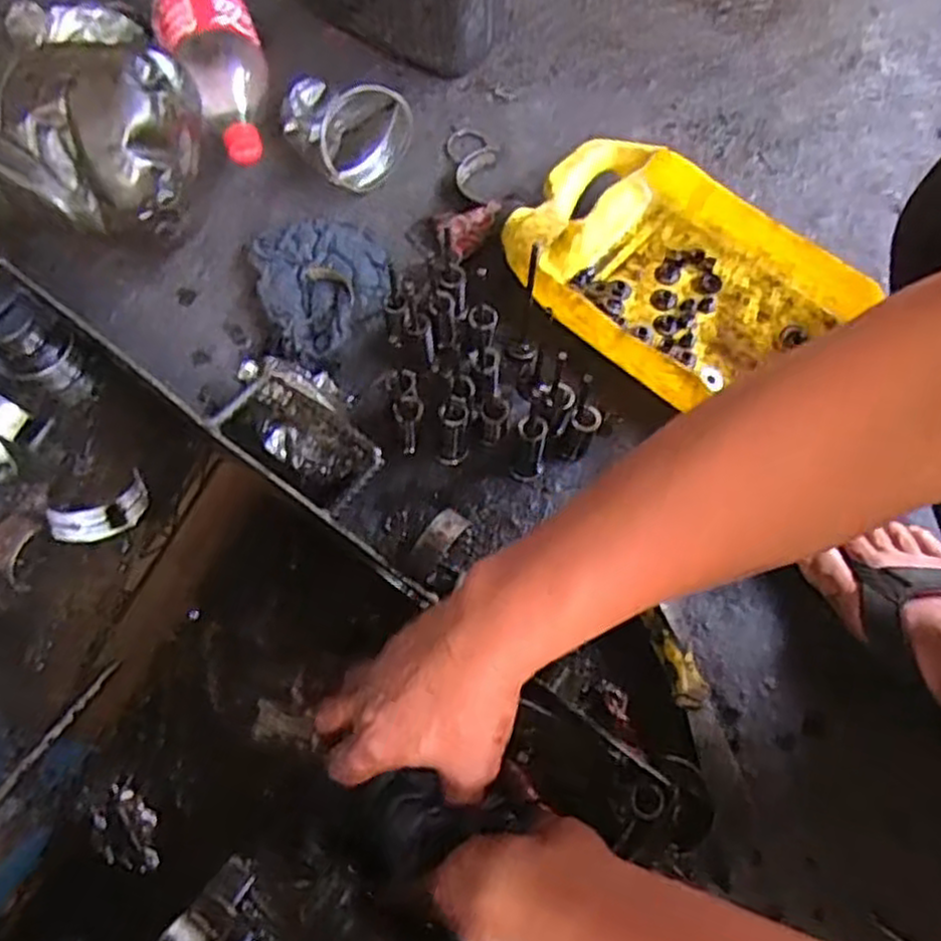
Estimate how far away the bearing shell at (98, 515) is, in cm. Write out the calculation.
Endpoints: (50, 534), (148, 493)
True size ~ 8.3 cm
Size in pixels = sqrt((148 - 50)**2 + (534 - 493)**2) = 106 px
Focal length ~ 760 px
Distance from the camera = focal length * true size / size in pixels = 760 * 8.3 / 106 = 59.5 cm
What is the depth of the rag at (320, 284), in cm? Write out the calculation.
Endpoints: (318, 219), (318, 365)
True size ~ 13.3 cm
Size in pixels = 365 - 219 = 146 px
Distance from the camera = focal length * true size / size in pixels = 760 * 13.3 / 146 = 69.2 cm
